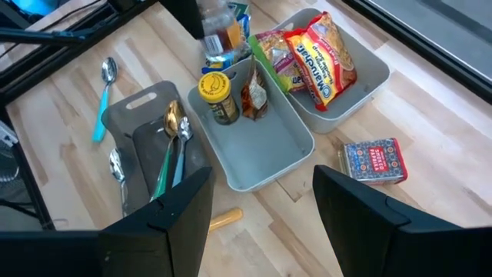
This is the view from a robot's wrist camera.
Operator: A guess about which side of the red-and-yellow noodle packet at (315, 42) the yellow-lidded jar at (214, 84) is on turned out correct. Which side was guessed, left or right?
Robot: Left.
Operator: A person faces the camera. To push the red-and-yellow noodle packet at (315, 42) toward the yellow-lidded jar at (214, 84), which way should they slide it, their left or right?
Robot: Right.
Operator: Trimming the image from the bottom edge upward, which of the red-and-yellow noodle packet at (315, 42) or the yellow-lidded jar at (214, 84) stays visible longer?
Robot: The red-and-yellow noodle packet.
Operator: With a dark bar growing down from the image's top, would the yellow-lidded jar at (214, 84) stay uncovered longer than the red-and-yellow noodle packet at (315, 42)?
Robot: Yes.
